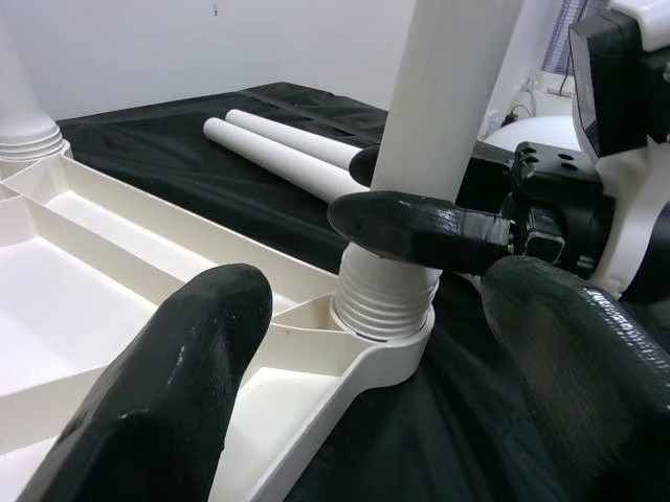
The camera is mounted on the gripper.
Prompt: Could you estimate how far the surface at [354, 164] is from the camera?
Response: Its depth is about 22.6 cm.

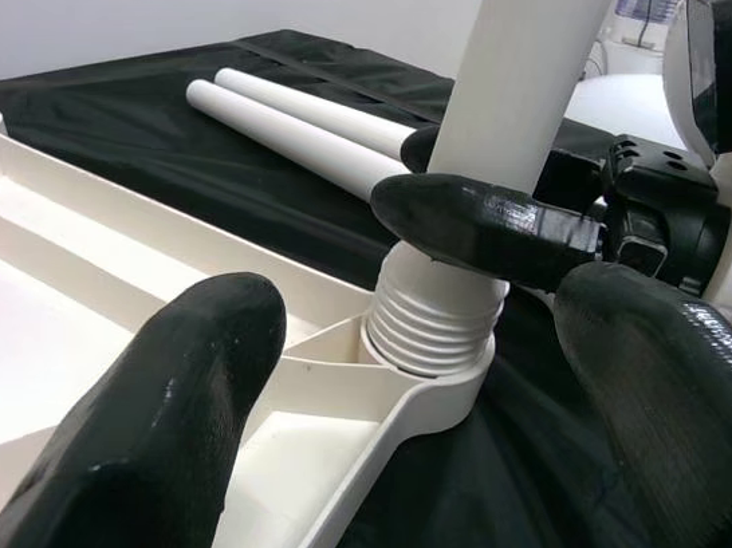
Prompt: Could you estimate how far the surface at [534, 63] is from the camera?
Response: Its depth is about 14.1 cm.

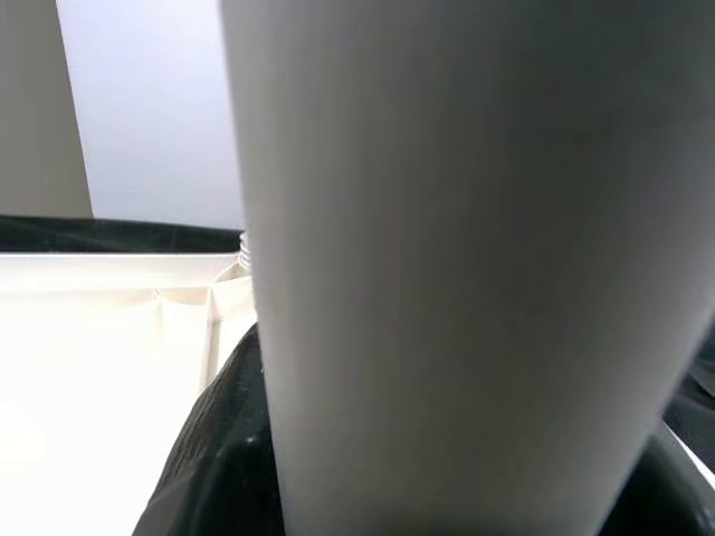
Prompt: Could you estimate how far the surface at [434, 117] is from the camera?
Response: Its depth is about 4.5 cm.

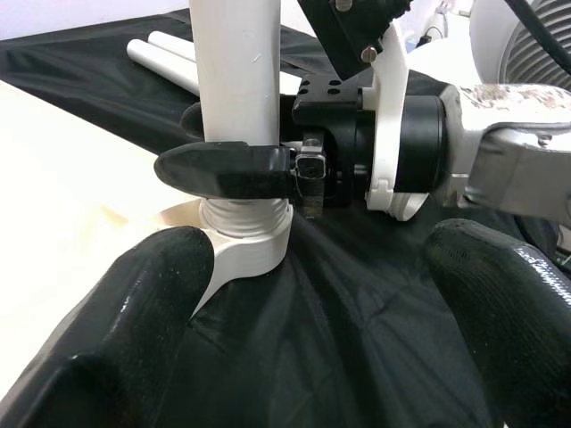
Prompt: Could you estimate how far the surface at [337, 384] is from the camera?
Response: Its depth is about 17.7 cm.

